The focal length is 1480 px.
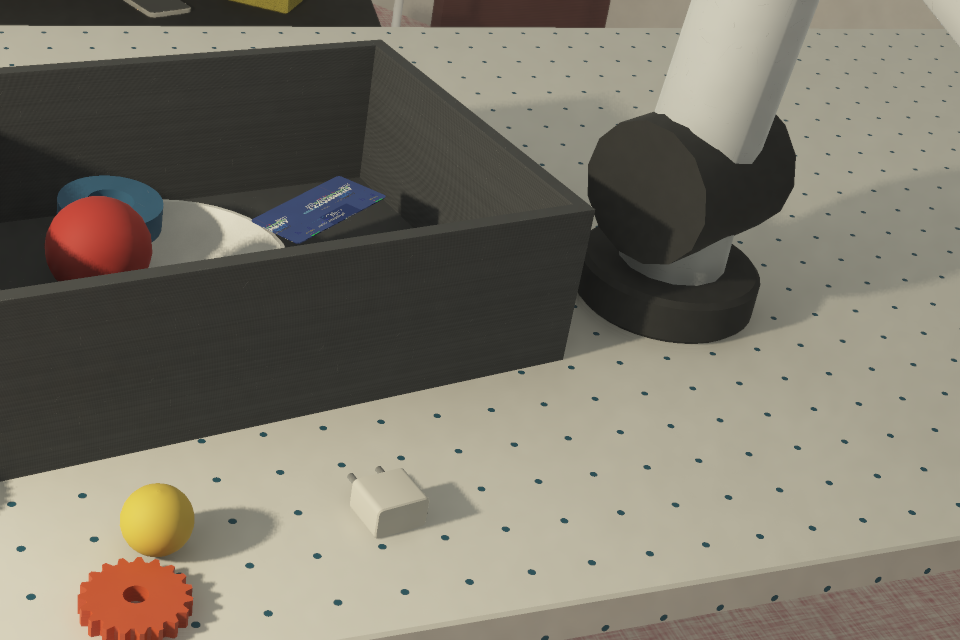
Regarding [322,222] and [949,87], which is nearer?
[322,222]

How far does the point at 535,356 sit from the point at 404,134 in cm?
23.8

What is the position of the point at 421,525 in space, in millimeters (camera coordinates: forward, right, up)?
(865, -34, -120)

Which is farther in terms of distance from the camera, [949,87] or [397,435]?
[949,87]

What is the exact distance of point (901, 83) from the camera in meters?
1.652

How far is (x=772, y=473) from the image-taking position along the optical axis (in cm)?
96.7

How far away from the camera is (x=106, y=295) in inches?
32.13

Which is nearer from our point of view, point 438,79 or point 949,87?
point 438,79

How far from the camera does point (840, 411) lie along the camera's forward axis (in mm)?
1045

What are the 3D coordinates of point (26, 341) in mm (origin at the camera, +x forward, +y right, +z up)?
(804, -246, -12)

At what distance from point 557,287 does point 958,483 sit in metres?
0.298

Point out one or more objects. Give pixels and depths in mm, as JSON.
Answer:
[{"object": "gear", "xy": [128, 586], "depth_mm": 771}, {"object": "card", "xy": [318, 209], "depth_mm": 1077}]

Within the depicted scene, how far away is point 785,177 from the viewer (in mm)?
1090

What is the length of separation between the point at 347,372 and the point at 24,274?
0.256 m

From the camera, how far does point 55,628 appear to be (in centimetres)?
75.3

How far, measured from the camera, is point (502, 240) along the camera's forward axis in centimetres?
95.5

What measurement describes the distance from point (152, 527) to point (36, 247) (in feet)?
1.155

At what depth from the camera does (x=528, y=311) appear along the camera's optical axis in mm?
1003
